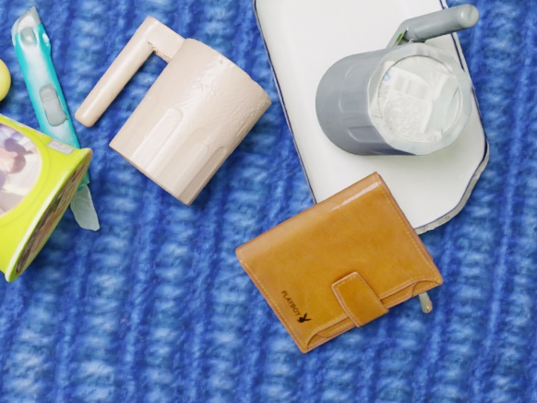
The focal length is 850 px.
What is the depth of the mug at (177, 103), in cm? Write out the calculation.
Edges: (113, 62), (231, 154)
Actual size: about 11.7 cm
Size in the image = sqrt((231 - 113)^2 + (154 - 62)^2) = 150 px
Depth = focal length * actual size / size in the image = 850 * 11.7 / 150 = 66.3 cm
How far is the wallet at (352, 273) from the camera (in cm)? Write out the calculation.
Edges: (268, 304), (412, 227)
Actual size: about 13.1 cm
Size in the image = sqrt((412 - 268)^2 + (304 - 227)^2) = 163 px
Depth = focal length * actual size / size in the image = 850 * 13.1 / 163 = 68.3 cm
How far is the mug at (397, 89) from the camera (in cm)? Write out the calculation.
Edges: (316, 90), (470, 90)
Actual size: about 11.5 cm
Size in the image = 470 - 316 = 154 px
Depth = focal length * actual size / size in the image = 850 * 11.5 / 154 = 63.5 cm
